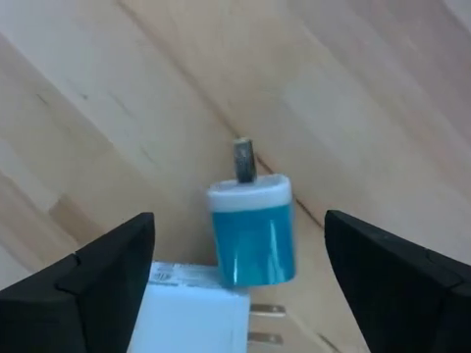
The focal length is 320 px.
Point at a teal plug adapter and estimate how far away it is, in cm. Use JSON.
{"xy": [252, 230], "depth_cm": 11.3}
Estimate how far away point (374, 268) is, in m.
0.080
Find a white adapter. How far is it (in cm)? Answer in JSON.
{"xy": [189, 316], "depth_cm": 12.0}
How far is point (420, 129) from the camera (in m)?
0.131
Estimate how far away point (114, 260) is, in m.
0.073
